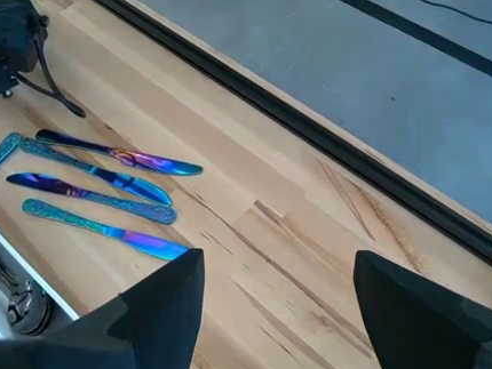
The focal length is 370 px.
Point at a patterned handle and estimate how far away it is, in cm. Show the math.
Position in the image: (153, 211)
Edge pixels: (79, 193), (175, 217)
Apparent span = sqrt((175 - 79)**2 + (217 - 193)**2) = 99 px
Real span ~ 12.3 cm
Depth = focal length * real span / apparent span = 370 * 12.3 / 99 = 46.0 cm
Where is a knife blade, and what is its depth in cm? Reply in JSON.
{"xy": [41, 182], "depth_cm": 46.0}
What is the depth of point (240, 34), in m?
1.538
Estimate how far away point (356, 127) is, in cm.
133.9
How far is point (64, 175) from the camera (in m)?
0.463
